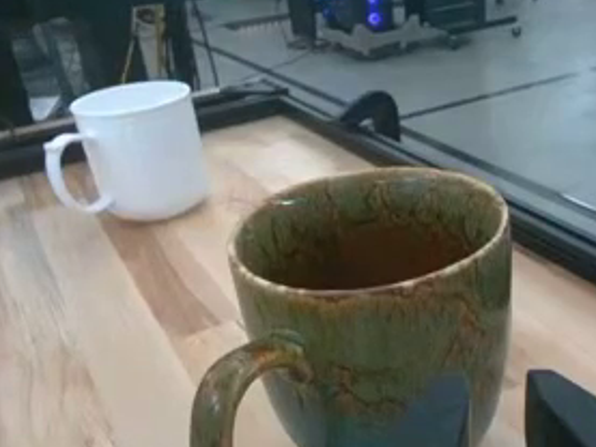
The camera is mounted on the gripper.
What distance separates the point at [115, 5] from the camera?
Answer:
About 1116mm.
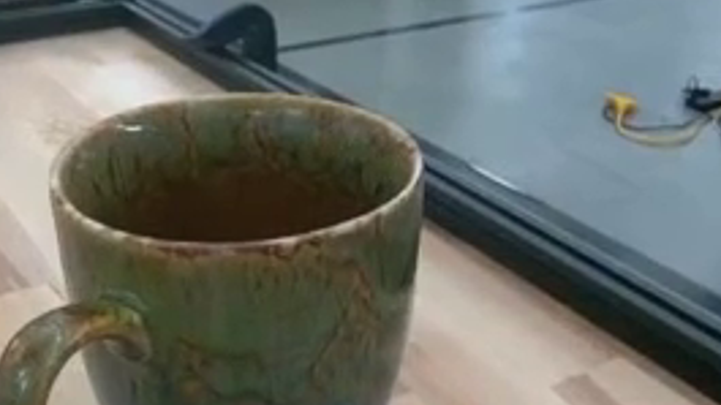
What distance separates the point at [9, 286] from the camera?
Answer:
About 389mm.
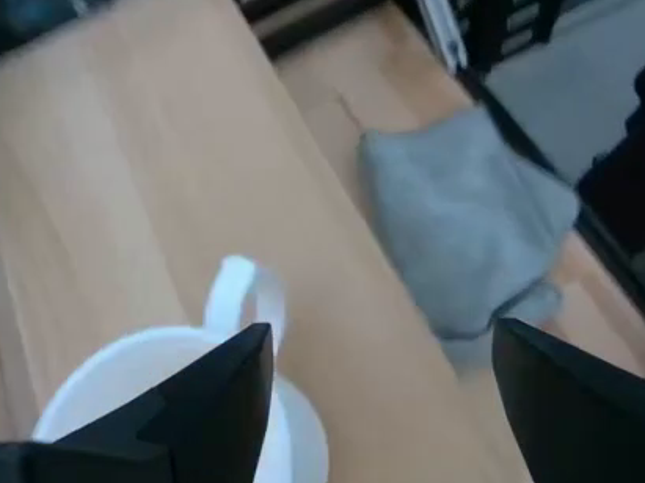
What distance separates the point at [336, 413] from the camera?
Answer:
About 231mm.
